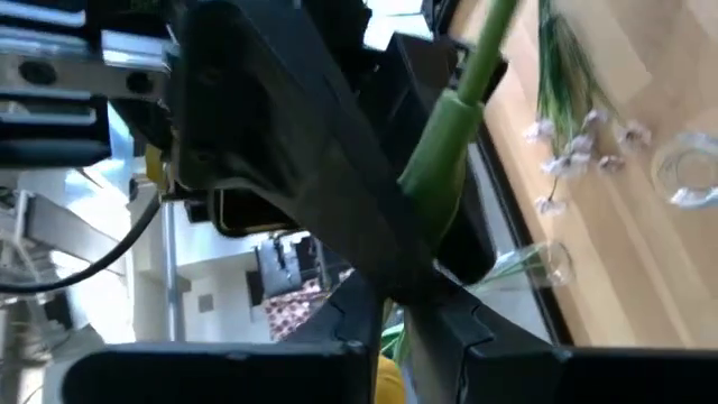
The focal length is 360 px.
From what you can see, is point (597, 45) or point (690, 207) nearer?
point (690, 207)

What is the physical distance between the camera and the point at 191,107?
90 millimetres

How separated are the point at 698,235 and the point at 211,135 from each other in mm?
376

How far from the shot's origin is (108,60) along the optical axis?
9.2 cm

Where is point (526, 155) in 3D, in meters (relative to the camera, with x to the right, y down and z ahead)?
(0.222, -0.069, 0.489)

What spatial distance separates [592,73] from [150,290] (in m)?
3.815

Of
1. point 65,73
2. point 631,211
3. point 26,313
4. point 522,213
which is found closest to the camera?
point 65,73

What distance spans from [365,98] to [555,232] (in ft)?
1.348

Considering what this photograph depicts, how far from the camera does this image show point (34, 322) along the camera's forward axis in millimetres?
2611

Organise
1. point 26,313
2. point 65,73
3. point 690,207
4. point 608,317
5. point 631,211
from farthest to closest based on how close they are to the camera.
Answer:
point 26,313, point 608,317, point 631,211, point 690,207, point 65,73

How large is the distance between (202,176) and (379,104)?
6.3 centimetres

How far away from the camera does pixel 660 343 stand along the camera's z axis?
345 mm

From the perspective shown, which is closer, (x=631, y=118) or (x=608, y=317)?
(x=631, y=118)

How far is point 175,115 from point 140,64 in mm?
17

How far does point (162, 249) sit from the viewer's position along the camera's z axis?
348.3 centimetres

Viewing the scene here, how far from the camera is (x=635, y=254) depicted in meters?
0.355

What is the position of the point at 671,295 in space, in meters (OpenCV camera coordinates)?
(0.281, 0.081, 0.327)

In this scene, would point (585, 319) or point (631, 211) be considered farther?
point (585, 319)

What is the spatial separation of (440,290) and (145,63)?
95mm

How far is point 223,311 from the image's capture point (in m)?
3.451

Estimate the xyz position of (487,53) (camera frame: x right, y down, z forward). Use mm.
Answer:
(28, -34, 79)

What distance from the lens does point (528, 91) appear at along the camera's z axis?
0.463 m

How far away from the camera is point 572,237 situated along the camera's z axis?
0.432m
